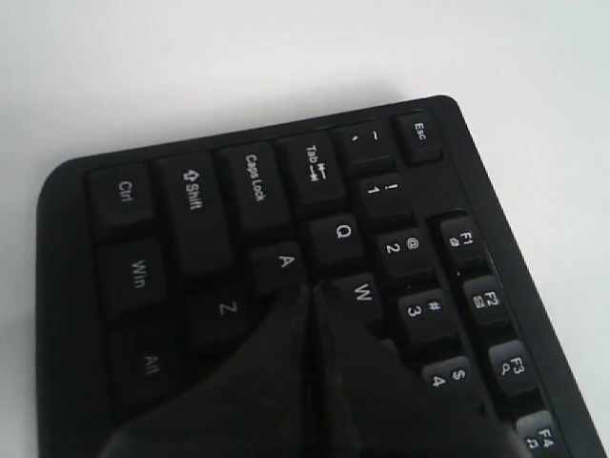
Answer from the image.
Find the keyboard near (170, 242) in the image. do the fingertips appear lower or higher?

lower

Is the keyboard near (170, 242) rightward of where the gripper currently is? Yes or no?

no

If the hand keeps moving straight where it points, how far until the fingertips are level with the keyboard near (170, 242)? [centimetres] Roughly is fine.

2 cm

